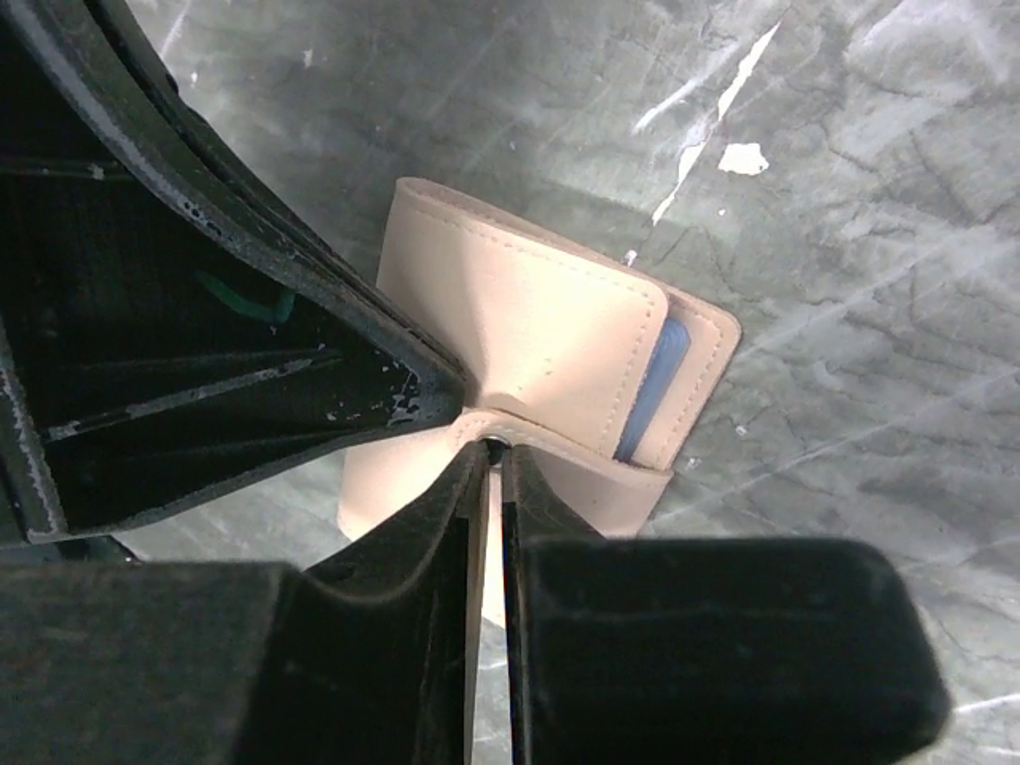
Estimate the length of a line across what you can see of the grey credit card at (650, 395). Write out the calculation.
Real size ≈ 3.6 cm
Endpoints: (624, 461), (680, 324)
Apparent size = √((680 - 624)² + (461 - 324)²) = 148 px
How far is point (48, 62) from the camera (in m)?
0.069
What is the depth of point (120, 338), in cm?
9.9
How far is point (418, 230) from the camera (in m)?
0.142
